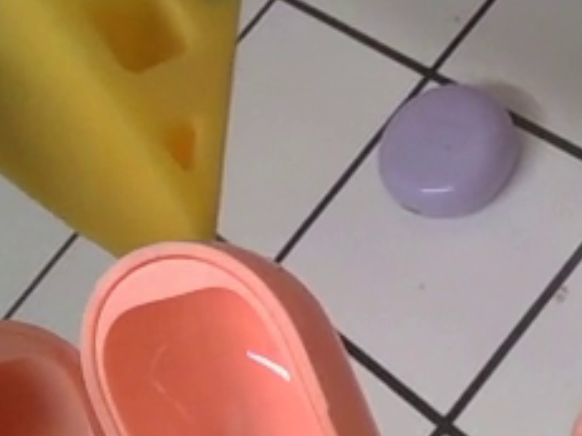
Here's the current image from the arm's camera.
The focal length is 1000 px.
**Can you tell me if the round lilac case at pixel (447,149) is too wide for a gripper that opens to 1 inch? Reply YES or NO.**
YES

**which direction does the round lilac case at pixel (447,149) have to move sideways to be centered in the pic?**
left

